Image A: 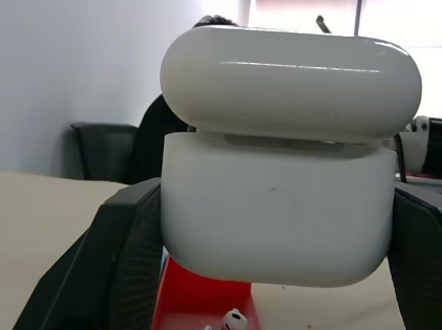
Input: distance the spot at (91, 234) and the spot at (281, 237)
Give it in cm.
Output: roughly 3.6 centimetres
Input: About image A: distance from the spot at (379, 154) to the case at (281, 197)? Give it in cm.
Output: roughly 2.2 centimetres
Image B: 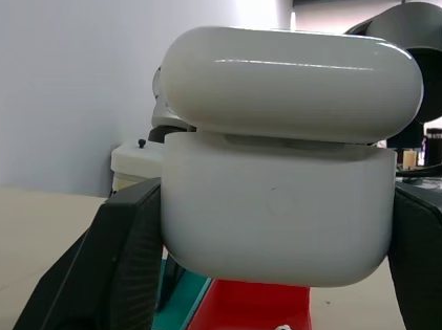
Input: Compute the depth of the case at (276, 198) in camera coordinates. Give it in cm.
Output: roughly 8.4 centimetres
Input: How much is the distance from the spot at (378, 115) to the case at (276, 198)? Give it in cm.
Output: roughly 2.5 centimetres
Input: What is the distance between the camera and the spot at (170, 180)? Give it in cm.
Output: roughly 8.9 centimetres
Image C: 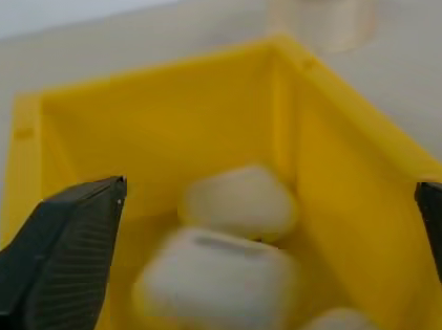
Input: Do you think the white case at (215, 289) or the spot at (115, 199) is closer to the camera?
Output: the spot at (115, 199)
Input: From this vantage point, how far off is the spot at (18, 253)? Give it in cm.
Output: roughly 6.5 centimetres
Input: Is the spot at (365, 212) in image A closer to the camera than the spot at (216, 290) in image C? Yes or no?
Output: yes
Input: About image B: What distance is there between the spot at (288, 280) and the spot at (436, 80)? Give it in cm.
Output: roughly 28.5 centimetres
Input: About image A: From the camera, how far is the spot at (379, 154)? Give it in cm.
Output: roughly 8.3 centimetres
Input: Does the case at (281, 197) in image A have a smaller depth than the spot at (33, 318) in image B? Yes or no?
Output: no
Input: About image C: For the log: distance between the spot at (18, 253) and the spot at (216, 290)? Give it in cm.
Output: roughly 9.0 centimetres
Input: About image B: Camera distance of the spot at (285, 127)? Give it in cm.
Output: roughly 7.9 centimetres
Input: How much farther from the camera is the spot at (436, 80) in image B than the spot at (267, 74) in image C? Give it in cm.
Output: 11.6 centimetres
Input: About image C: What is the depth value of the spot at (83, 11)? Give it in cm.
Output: roughly 47.8 centimetres
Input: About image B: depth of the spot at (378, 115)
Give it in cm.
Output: roughly 7.5 centimetres
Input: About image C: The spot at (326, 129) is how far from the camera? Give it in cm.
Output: roughly 16.1 centimetres
